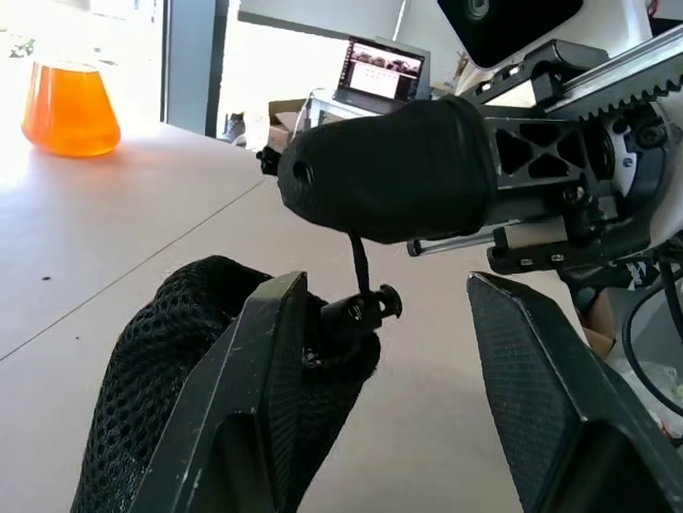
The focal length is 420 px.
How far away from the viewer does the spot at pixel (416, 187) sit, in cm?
The spot at pixel (416, 187) sits about 8.5 centimetres away.
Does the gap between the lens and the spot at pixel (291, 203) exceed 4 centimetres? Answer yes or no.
Yes.
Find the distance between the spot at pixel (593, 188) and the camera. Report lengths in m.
About 0.106 metres.
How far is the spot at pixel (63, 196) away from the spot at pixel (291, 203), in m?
Roughly 0.422 metres in a straight line.
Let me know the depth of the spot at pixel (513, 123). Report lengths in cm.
The camera is 9.5 centimetres from the spot at pixel (513, 123).
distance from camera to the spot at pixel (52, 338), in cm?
It's about 26.5 centimetres away.
